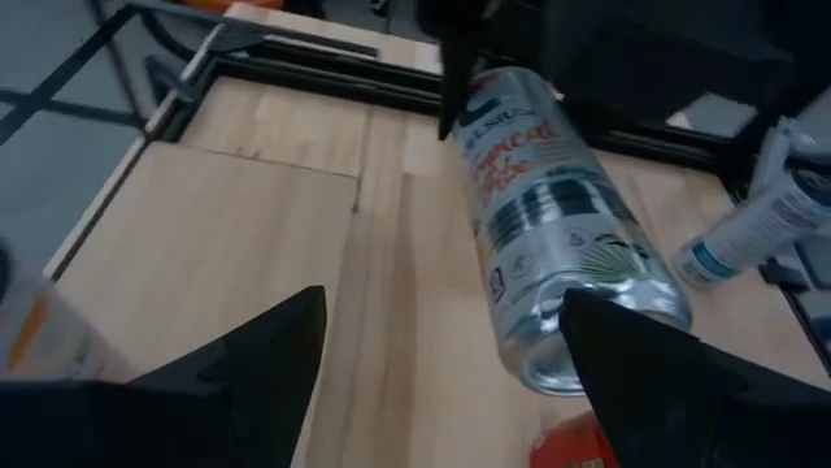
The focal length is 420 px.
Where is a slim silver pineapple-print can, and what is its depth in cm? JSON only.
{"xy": [558, 233], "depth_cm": 12.4}
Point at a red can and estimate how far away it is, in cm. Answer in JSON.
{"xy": [573, 446], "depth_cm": 26.6}
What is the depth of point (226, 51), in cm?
52.3
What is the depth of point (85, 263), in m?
0.304
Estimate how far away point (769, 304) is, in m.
0.486
